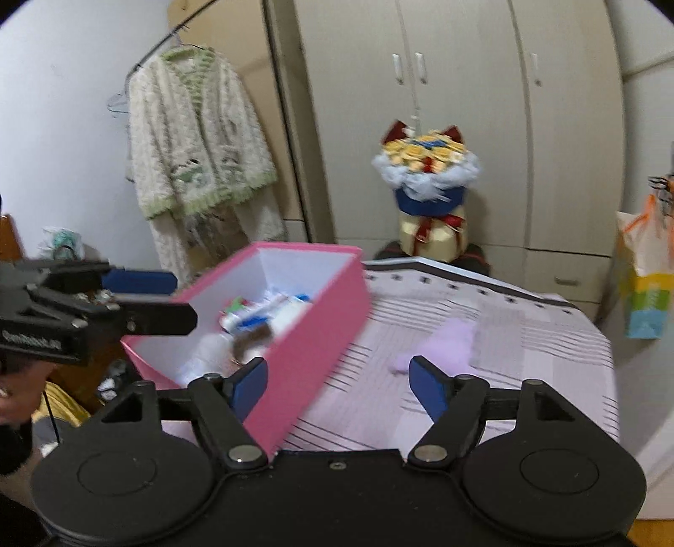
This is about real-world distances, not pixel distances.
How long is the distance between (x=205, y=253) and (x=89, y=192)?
0.723m

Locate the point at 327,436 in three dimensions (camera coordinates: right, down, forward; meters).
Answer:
(-0.010, 0.155, 0.311)

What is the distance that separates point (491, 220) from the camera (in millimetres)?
912

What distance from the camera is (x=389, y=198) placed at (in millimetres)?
1024

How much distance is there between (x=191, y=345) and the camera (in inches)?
16.60

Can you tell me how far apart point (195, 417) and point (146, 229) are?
5.563 ft

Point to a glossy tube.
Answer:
(257, 314)

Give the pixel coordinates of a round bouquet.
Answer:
(426, 168)

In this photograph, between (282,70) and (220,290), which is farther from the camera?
(282,70)

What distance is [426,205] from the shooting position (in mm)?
739

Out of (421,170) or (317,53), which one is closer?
(421,170)

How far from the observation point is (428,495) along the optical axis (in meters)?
0.044

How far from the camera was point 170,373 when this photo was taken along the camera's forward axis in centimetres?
39.1

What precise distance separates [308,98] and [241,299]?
3.514 ft

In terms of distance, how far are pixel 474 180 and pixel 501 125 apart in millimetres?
275

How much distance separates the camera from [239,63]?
1.023 meters

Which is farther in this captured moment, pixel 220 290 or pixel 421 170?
pixel 421 170

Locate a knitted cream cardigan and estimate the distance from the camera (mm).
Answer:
(194, 139), 915 mm

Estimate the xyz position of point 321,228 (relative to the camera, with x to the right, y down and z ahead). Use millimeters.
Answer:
(-68, -287, 1391)

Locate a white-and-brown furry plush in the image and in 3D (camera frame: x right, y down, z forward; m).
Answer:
(253, 337), at (-0.102, 0.055, 0.375)

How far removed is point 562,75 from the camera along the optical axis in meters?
0.559
